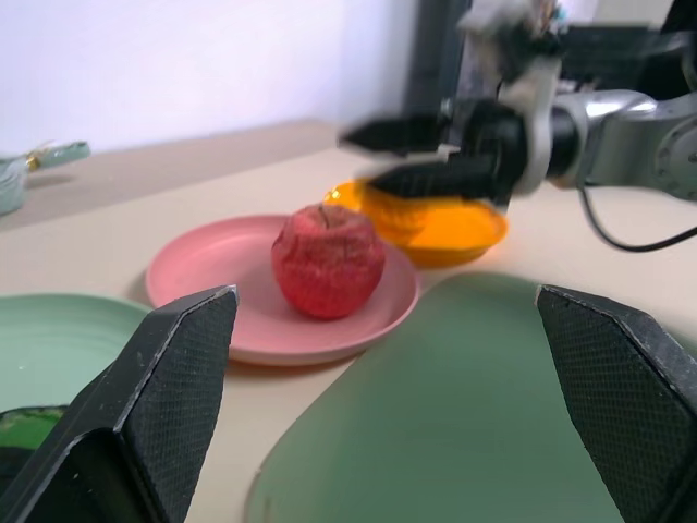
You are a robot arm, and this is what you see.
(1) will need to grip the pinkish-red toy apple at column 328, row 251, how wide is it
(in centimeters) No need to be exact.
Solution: Something like 8 centimetres.
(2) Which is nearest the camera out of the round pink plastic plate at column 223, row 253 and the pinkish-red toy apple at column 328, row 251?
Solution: The pinkish-red toy apple is closer.
